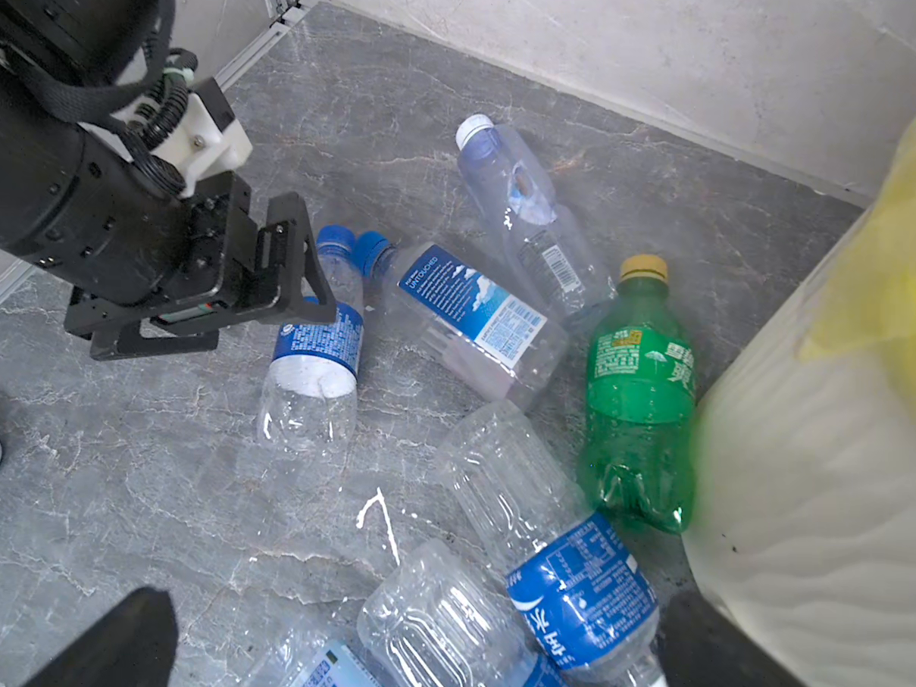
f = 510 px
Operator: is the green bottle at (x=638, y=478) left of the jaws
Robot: no
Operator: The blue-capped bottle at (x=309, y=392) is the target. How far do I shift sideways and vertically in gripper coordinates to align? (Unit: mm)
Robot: left 64 mm, down 92 mm
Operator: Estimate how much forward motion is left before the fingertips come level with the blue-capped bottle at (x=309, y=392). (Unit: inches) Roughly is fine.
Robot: 8 in
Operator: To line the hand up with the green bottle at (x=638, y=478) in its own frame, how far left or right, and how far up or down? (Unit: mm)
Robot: right 119 mm, down 101 mm
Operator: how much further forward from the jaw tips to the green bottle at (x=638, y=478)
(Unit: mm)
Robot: 141 mm
